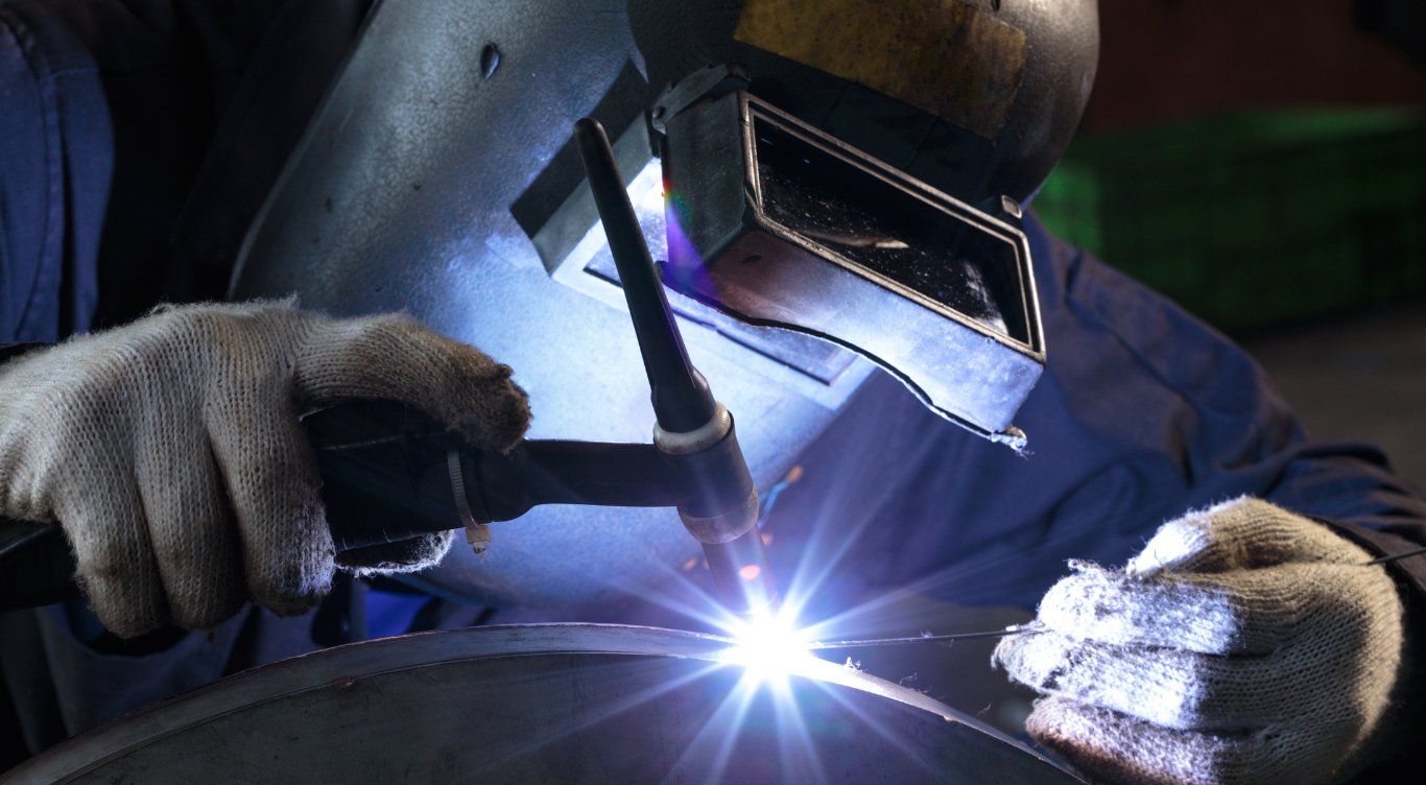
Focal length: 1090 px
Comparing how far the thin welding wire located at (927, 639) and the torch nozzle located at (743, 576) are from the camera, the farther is the thin welding wire.
